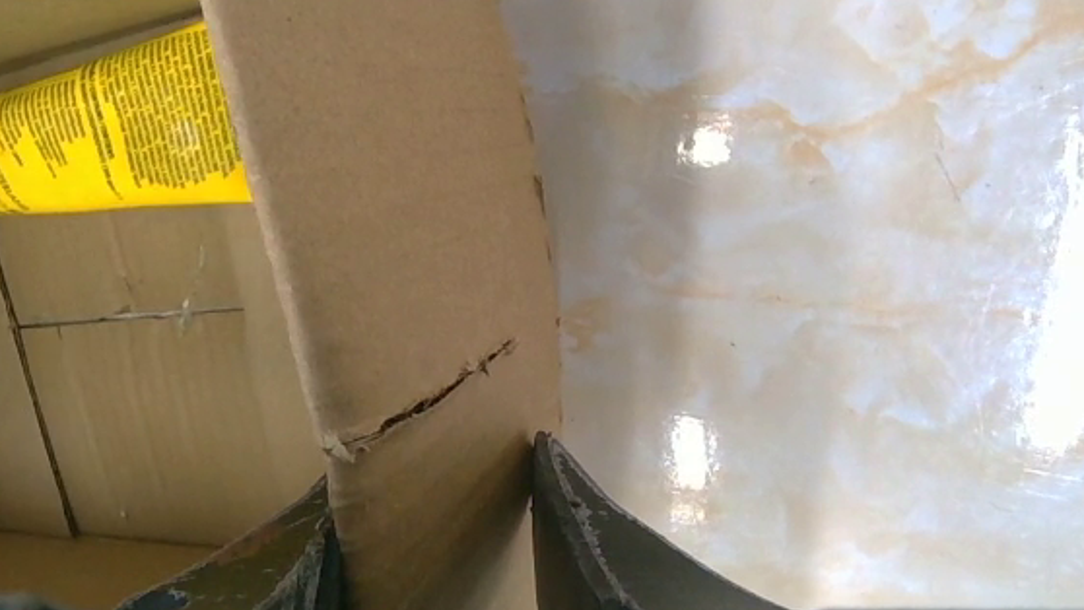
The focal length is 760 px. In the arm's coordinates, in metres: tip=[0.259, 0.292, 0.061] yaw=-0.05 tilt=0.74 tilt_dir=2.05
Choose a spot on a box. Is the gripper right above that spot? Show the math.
Box: at (98, 393)
Going straight down, the gripper lands at: (538, 391)
Error right in the image ≈ -0.146 m
Error up in the image ≈ -0.019 m
Image right, in the arm's axes = (cos(yaw), sin(yaw)) = (cos(-0.05), sin(-0.05)) = (0.999, -0.050)
Image up, in the arm's axes = (-sin(yaw), cos(yaw)) = (0.050, 0.999)
Move = error right × image right + error up × image up = -0.146 × (0.999, -0.050) + (-0.019) × (0.050, 0.999) = (-0.147, -0.012) m
New position = tip + move = (0.259, 0.292) + (-0.147, -0.012) = (0.112, 0.280) m
Length of the move = √((-0.147)² + (-0.012)²) = 0.147 m
Lined up (within 0.02 m)? 0.147 ≥ 0.02, so no
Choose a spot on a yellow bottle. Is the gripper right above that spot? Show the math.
Yellow bottle: at (123, 131)
Going straight down, the gripper lands at: (538, 391)
Error right in the image ≈ -0.093 m
Error up in the image ≈ 0.061 m
Image right, in the arm's axes = (cos(yaw), sin(yaw)) = (cos(-0.05), sin(-0.05)) = (0.999, -0.050)
Image up, in the arm's axes = (-sin(yaw), cos(yaw)) = (0.050, 0.999)
Move = error right × image right + error up × image up = -0.093 × (0.999, -0.050) + 0.061 × (0.050, 0.999) = (-0.090, 0.066) m
New position = tip + move = (0.259, 0.292) + (-0.090, 0.066) = (0.169, 0.358) m
Length of the move = √((-0.090)² + 0.066²) = 0.112 m
Lined up (within 0.02 m)? 0.112 ≥ 0.02, so no
